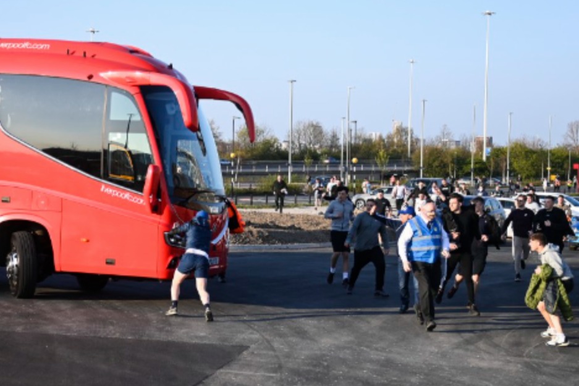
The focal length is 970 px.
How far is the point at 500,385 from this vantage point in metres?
9.68

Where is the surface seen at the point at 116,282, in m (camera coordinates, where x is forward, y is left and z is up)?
(17.11, 3.05, -1.58)

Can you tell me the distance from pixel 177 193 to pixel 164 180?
283 millimetres

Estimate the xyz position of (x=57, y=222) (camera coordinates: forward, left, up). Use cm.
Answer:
(1398, 334, -43)

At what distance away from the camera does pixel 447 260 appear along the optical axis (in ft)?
50.6

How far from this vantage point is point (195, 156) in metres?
14.3

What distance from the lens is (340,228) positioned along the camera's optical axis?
1755 cm

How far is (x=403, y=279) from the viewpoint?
1420cm

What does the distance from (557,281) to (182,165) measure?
548cm

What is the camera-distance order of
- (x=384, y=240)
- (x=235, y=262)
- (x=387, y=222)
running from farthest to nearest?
(x=387, y=222) > (x=235, y=262) > (x=384, y=240)

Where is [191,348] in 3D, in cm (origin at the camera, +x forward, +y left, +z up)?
(1120, 113, -179)

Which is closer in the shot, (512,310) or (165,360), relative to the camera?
(165,360)

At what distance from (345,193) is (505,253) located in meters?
11.2

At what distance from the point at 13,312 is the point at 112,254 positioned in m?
1.57

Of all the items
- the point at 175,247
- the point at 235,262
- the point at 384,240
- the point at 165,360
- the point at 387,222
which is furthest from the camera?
the point at 387,222

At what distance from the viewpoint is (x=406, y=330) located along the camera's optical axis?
12.9 metres

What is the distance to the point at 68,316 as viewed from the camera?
13.1 metres

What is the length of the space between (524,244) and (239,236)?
960 centimetres

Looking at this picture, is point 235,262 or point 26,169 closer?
point 26,169

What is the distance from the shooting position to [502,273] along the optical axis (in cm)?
2116

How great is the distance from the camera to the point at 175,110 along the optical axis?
1402 cm

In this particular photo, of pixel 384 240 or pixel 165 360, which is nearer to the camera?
pixel 165 360

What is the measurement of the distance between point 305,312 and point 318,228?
18921 mm
